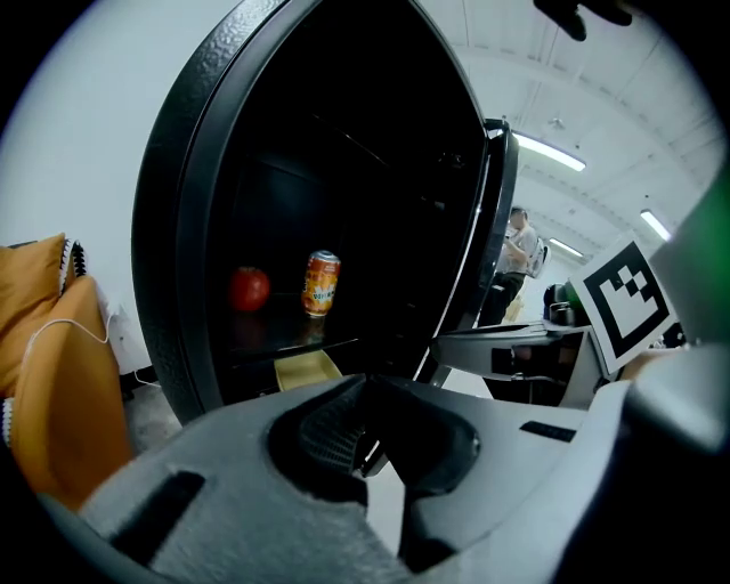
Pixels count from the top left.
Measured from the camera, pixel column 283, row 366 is 33 cm away.
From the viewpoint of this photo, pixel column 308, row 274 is 30 cm away.
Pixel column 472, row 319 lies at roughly 28 cm from the camera.
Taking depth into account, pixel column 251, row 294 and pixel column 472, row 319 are 38 cm apart.
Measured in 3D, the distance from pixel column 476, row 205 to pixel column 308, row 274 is 32 cm.
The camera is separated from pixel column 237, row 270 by 24 cm.
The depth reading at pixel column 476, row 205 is 25 cm.
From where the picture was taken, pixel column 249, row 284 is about 24 cm away.
